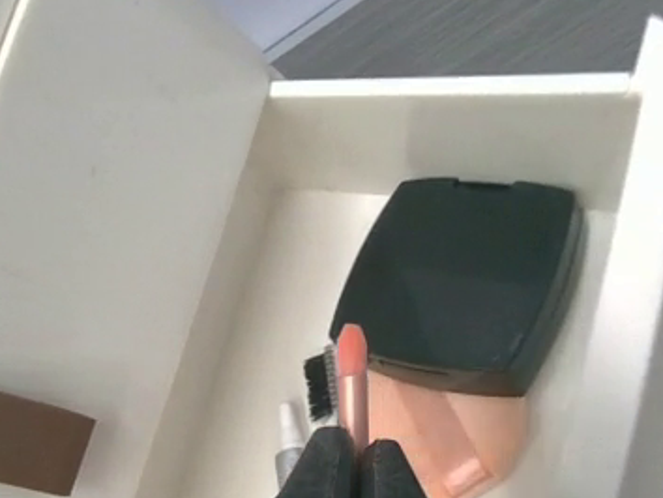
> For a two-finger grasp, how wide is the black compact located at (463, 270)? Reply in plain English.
In reality, the black compact located at (463, 270) is 6.7cm wide.
